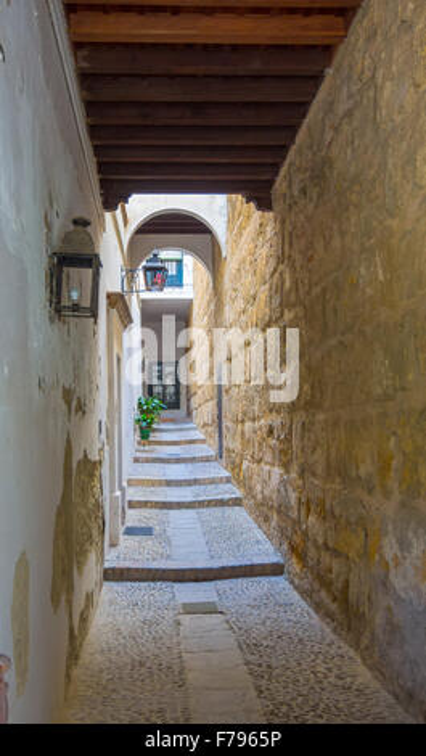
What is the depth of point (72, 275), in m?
2.479
